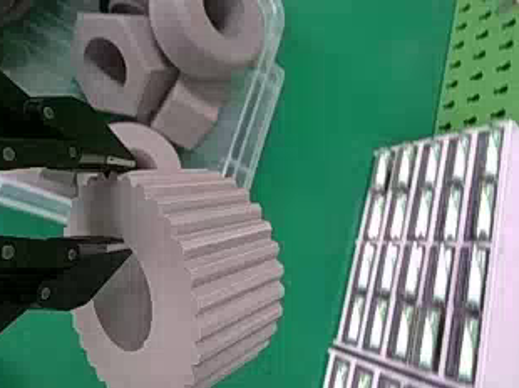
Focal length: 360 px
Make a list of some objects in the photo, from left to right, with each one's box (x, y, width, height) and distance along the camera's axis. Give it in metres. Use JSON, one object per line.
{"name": "gray hexagonal nut", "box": [74, 13, 103, 107], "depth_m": 0.360}
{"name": "gray hexagonal nut", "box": [151, 74, 78, 75], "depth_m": 0.352}

